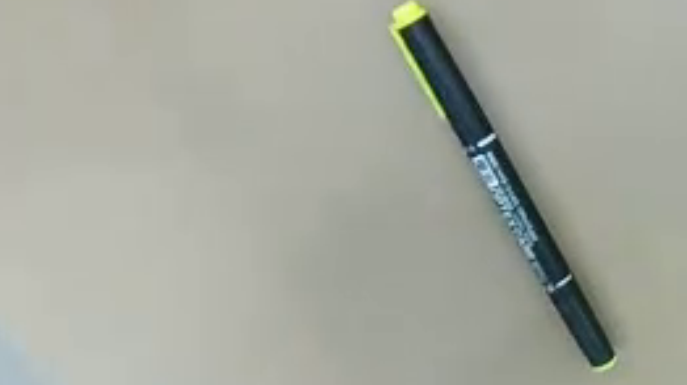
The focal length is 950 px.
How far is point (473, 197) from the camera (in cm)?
30.3
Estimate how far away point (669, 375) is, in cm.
30.8
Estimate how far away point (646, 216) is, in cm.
29.7
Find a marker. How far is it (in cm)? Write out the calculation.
Position in the image: (415, 32)
Edge pixels: (400, 6), (608, 370)
Size in the image = sqrt((608 - 400)**2 + (370 - 6)**2) = 419 px
Physical size ~ 13.5 cm
Distance from the camera = focal length * physical size / size in the image = 950 * 13.5 / 419 = 30.6 cm
